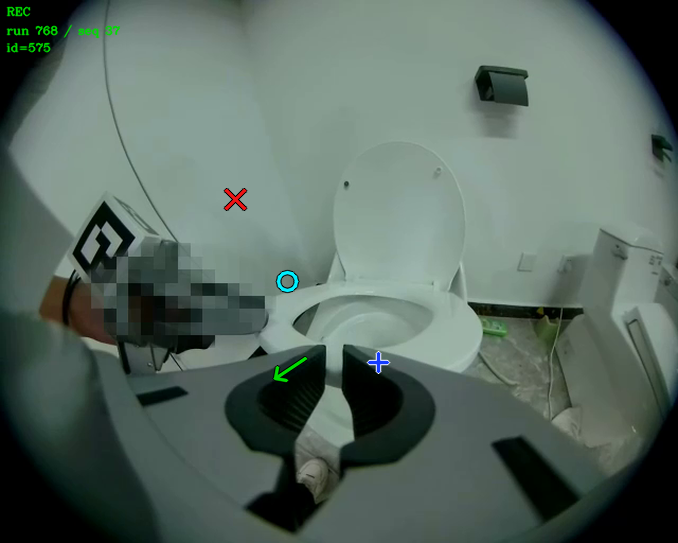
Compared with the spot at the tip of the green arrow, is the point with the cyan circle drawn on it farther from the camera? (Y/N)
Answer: Y
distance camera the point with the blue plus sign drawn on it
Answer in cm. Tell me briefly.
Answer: Depth: 8 centimetres.
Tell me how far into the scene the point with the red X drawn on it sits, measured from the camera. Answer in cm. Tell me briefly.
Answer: About 65 centimetres.
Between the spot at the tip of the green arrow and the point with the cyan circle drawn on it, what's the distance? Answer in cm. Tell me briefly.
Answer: Around 97 centimetres.
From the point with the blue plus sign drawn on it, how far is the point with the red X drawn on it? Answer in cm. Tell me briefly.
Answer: Best guess: 86 centimetres.
